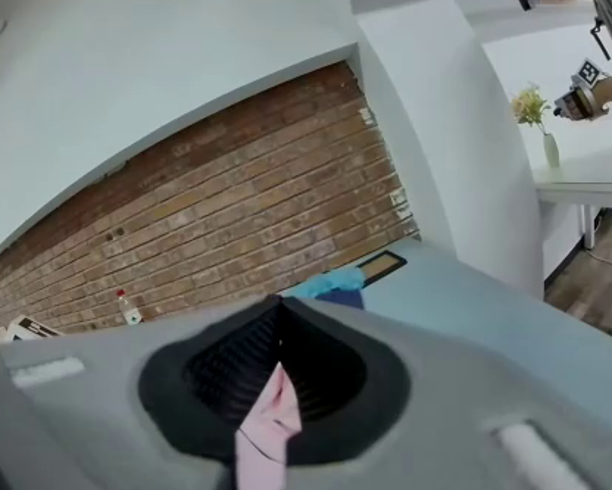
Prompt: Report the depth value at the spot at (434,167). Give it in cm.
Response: 55.4 cm

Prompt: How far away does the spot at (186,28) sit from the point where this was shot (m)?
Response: 0.413 m

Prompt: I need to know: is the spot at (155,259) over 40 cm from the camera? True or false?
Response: true

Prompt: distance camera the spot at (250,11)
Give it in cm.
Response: 42.1 cm

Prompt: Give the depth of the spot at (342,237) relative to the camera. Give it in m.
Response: 0.789 m

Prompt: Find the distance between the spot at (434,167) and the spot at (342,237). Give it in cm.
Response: 37.5 cm

